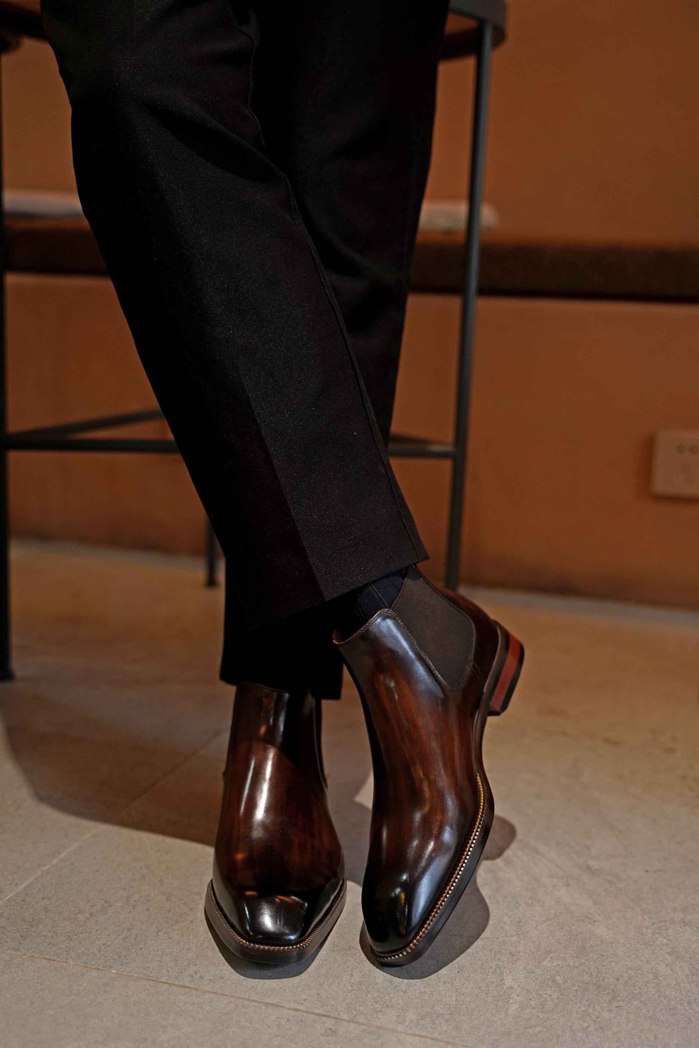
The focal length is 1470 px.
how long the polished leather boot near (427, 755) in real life 268 mm
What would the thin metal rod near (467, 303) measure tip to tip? 668 mm
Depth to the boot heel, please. 1149 mm
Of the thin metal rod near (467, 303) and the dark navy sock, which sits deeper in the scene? the thin metal rod
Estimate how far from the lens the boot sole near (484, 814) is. 1053 mm
